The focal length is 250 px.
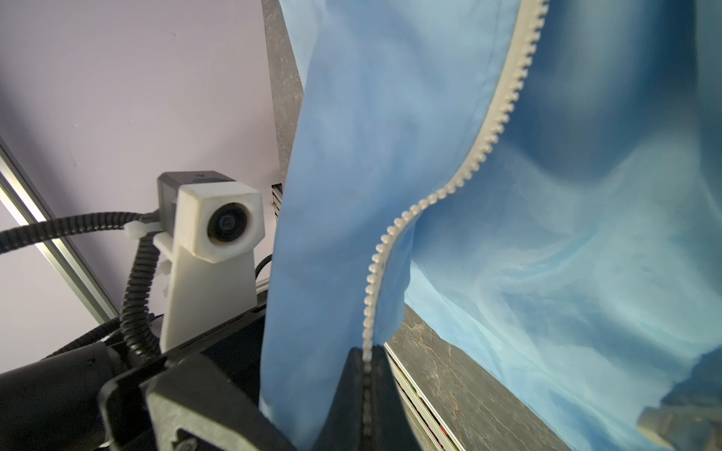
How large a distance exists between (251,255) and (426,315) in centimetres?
15.7

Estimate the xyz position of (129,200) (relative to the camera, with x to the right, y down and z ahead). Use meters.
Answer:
(-0.443, -0.030, 0.476)

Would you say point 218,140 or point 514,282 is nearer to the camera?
point 514,282

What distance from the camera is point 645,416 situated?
76 mm

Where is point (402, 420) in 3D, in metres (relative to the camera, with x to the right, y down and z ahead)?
(0.009, 0.045, 0.060)

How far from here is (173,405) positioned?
0.286ft

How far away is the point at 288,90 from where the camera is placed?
15.58 inches

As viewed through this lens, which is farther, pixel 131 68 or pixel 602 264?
pixel 131 68

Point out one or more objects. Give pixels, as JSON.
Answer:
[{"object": "teeth", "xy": [390, 230]}]

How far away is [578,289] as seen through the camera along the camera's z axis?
0.117m

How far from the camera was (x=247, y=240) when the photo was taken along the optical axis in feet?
0.397

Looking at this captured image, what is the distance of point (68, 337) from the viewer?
0.514m

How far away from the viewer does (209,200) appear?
0.103m

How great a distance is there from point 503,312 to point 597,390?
0.049 m

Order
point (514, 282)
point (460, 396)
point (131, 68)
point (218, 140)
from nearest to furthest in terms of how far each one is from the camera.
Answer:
point (514, 282)
point (460, 396)
point (131, 68)
point (218, 140)

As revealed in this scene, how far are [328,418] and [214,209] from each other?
85mm

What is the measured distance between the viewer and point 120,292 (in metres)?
0.535

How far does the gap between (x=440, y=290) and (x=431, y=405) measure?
19.4cm
